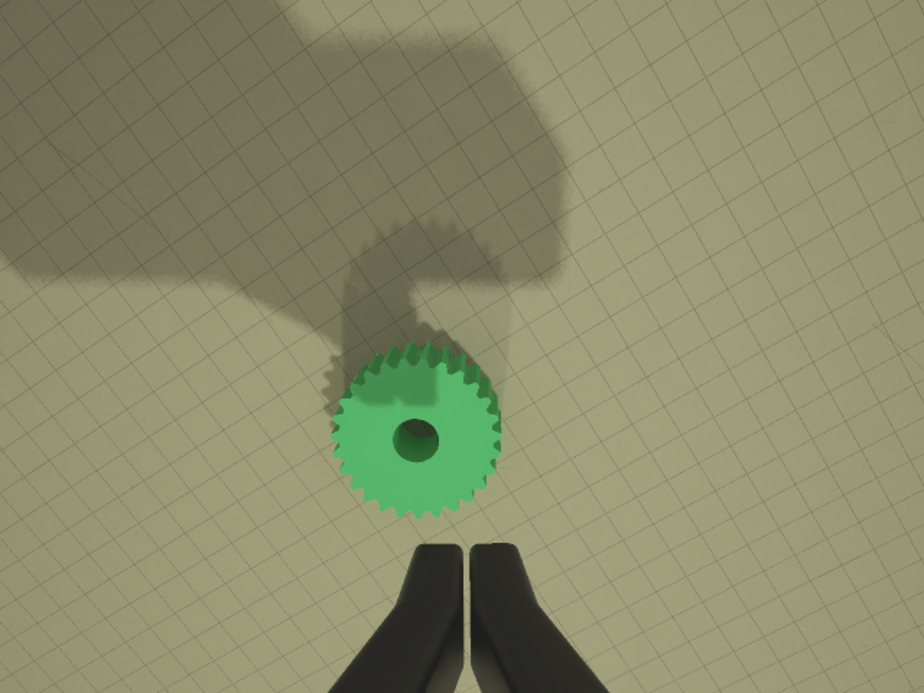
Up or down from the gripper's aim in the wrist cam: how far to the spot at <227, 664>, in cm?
I'd say 7.9 cm down.
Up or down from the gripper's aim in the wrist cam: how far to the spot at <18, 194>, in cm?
I'd say 6.6 cm up.
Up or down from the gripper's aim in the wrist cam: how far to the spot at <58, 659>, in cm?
I'd say 7.8 cm down.
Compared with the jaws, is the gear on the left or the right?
left
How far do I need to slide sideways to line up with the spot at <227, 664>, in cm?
Roughly 7.5 cm left.
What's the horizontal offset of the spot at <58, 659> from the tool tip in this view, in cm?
Something like 12.9 cm left.
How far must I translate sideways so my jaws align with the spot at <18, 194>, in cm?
Approximately 11.9 cm left.
